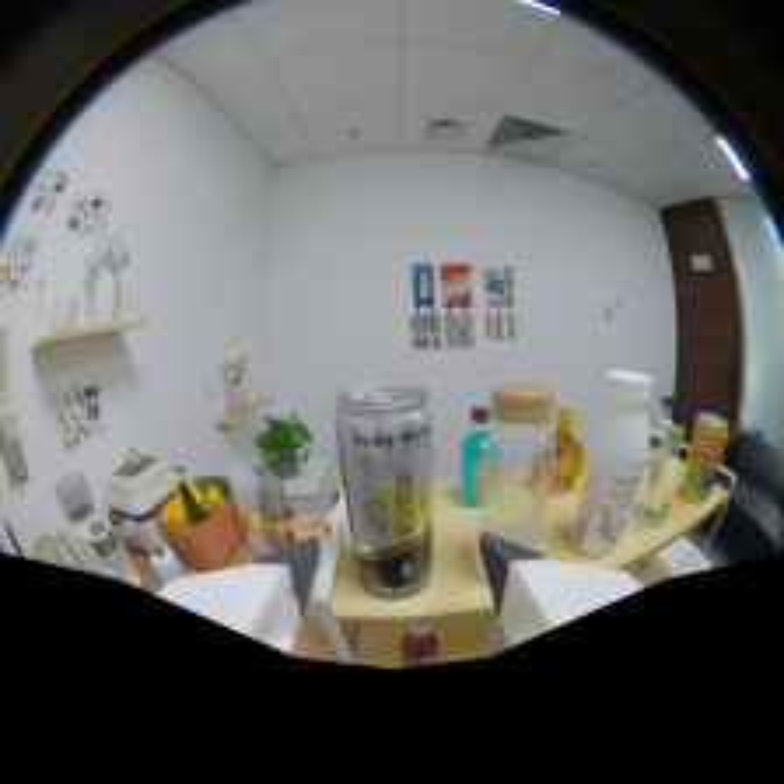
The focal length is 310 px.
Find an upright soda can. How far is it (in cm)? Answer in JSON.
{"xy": [386, 491], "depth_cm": 15.5}
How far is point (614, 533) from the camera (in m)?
0.17
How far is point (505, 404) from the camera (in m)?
0.16
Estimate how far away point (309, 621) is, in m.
0.44
